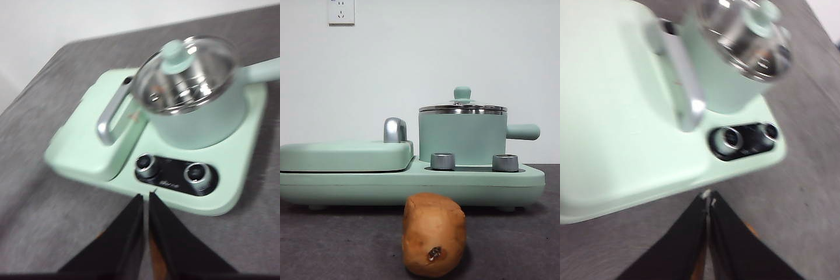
How far to the left or right of where the gripper is pointing is the lid at pixel (x=746, y=32)? Reply in plain English.
4.7 cm right, more or less.

Could you work out how far sideways the hand needs to shift to line up with the steamer at pixel (x=720, y=78)? Reply in plain English.
Best guess: 1.3 cm right.

How far past the fingertips, in the pointing direction, is the steamer at pixel (x=720, y=78)? Reply in plain English.
Estimated 26.3 cm.

which way in the cam pic up or down so the jaws face the lid at pixel (x=746, y=32)
Reply in plain English.
Up, in the camera frame.

